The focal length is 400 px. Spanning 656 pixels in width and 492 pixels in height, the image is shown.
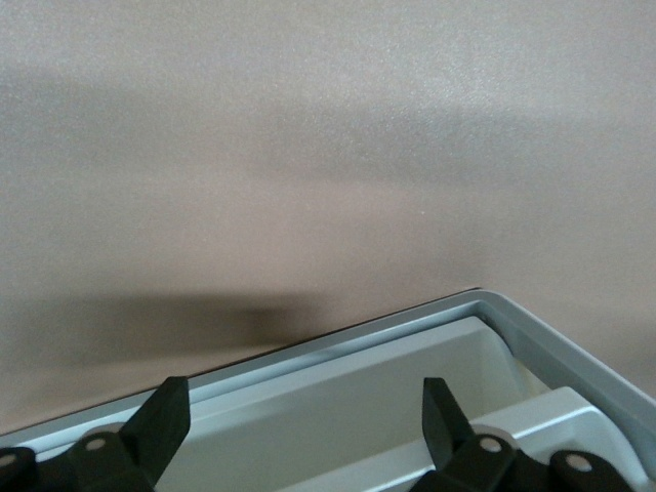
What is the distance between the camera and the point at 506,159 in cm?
20.1

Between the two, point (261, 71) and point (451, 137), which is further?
point (451, 137)

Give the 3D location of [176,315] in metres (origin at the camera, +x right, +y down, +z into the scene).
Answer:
(-0.074, 0.031, 0.190)

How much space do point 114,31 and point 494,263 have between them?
208mm

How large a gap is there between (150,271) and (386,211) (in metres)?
0.12

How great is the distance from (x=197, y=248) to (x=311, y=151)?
68 millimetres

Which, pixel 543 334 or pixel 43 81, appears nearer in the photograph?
pixel 43 81

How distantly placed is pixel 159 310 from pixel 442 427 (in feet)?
0.44

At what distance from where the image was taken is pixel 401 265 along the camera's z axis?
0.21m

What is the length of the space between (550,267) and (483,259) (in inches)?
1.85

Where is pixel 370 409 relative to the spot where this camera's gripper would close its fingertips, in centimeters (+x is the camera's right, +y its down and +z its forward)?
(3.0, 1.9, 3.9)

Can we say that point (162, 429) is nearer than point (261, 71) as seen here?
Yes

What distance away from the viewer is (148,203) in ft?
0.56

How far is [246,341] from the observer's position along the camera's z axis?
20.4cm

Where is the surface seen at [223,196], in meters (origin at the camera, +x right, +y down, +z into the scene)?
(-0.047, -0.024, 0.176)

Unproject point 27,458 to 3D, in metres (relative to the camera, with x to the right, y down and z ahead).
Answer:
(-0.075, 0.051, 0.097)

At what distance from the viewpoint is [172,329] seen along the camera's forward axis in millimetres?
192

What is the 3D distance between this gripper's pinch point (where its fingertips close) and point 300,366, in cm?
4.0

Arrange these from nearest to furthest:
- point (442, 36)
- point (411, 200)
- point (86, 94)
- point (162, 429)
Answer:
point (162, 429) → point (86, 94) → point (442, 36) → point (411, 200)

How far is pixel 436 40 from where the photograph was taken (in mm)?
173

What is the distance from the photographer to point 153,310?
7.35 inches

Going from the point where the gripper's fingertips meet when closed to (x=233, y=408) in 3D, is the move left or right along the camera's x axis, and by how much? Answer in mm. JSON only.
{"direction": "left", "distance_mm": 36}

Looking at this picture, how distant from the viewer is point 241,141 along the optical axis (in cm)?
16.9

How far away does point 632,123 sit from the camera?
211 mm

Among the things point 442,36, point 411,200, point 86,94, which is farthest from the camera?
point 411,200

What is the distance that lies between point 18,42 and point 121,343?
0.13 m

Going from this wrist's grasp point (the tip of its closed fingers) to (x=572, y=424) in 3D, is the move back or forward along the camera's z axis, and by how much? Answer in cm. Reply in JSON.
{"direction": "back", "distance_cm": 2.1}
